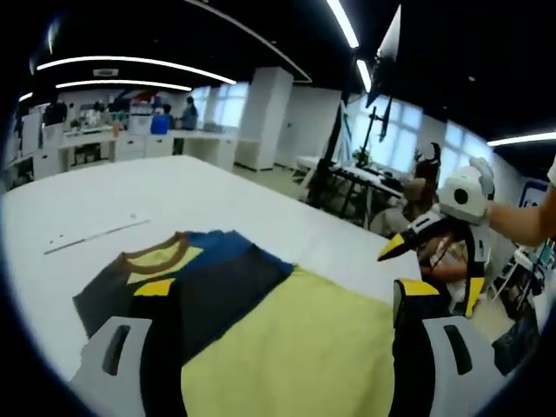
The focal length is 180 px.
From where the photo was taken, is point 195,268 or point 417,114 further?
point 417,114

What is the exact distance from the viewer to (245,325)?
18.3 cm

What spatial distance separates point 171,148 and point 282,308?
2373 millimetres

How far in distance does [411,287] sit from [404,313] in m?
0.02

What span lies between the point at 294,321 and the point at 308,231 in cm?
26.2

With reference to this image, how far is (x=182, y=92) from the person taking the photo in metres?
4.42

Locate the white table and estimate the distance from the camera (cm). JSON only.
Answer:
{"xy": [130, 187], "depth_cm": 41.2}

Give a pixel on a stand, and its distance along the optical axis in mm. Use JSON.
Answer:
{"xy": [329, 154], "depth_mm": 744}

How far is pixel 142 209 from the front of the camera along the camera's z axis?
338 mm

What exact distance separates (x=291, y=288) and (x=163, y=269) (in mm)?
195

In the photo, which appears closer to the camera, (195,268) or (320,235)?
(195,268)

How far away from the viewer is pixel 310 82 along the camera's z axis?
3.95 m

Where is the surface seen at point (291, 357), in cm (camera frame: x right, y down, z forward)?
(0.6, 16.7, 15.2)

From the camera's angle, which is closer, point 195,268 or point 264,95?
point 195,268

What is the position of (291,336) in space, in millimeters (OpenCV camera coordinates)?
(7, 157, 180)

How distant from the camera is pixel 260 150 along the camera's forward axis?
3.87 meters

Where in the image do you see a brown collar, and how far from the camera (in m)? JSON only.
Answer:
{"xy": [156, 254], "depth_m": 0.234}

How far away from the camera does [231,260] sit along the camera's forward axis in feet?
0.94

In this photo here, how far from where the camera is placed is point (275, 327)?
0.619 ft

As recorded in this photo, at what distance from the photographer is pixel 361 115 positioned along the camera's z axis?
3.75 m
